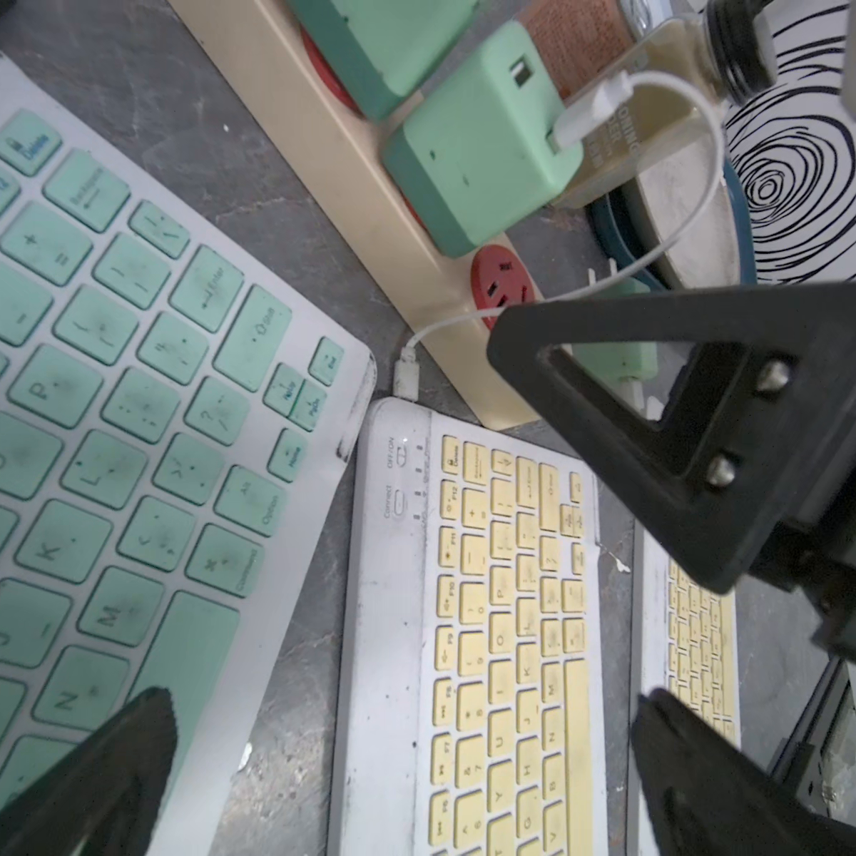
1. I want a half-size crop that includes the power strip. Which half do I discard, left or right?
right
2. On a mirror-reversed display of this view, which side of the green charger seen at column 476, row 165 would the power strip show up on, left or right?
right
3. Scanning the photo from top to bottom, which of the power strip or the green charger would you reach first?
the power strip
